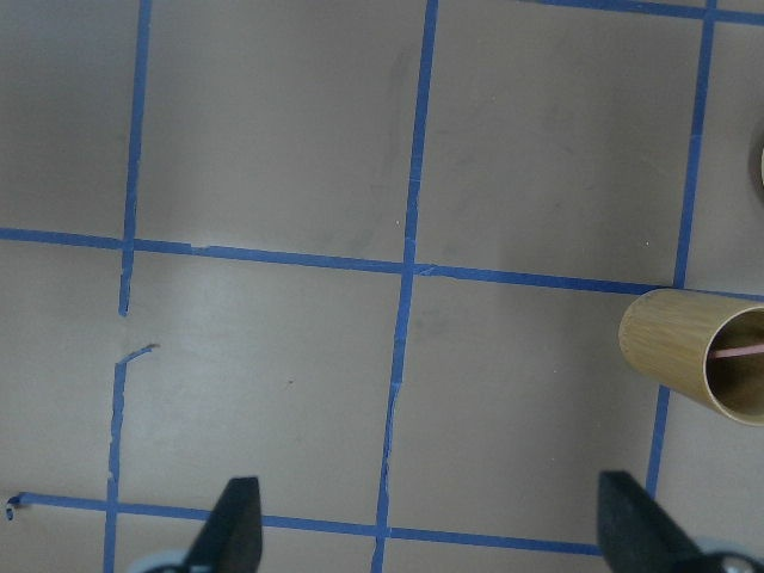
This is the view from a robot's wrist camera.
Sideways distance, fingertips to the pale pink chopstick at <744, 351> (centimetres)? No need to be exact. Right by 25 centimeters.
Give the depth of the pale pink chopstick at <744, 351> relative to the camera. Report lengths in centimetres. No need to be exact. 40 centimeters.
